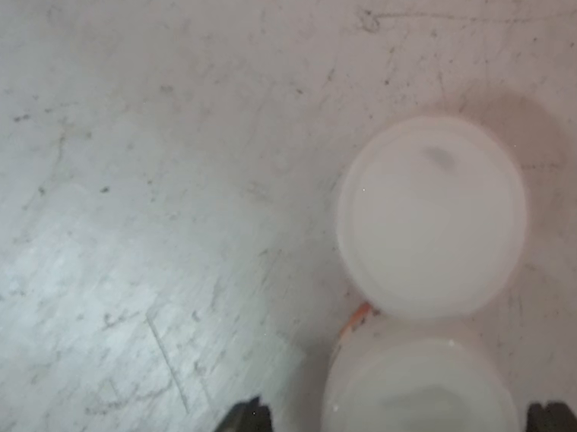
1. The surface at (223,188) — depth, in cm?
12.2
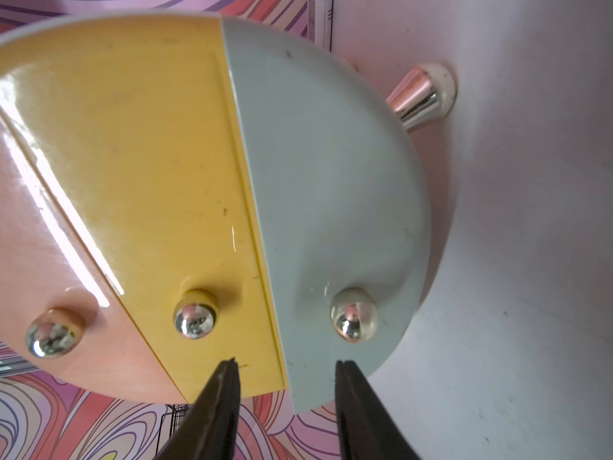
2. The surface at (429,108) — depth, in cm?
12.6
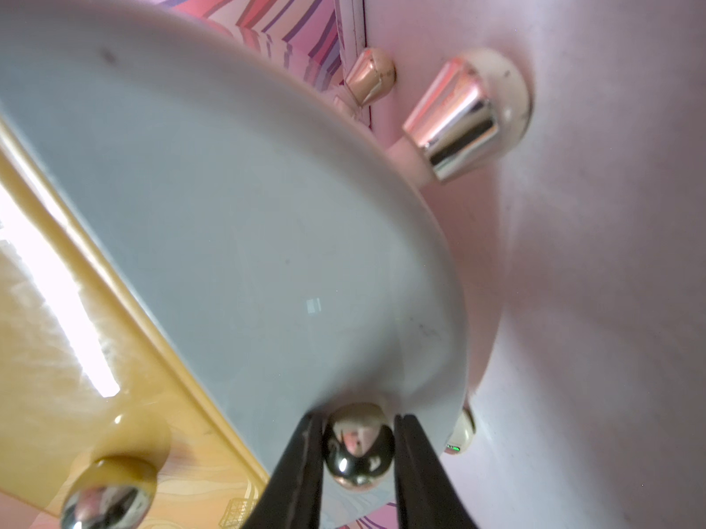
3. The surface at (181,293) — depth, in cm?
7.2
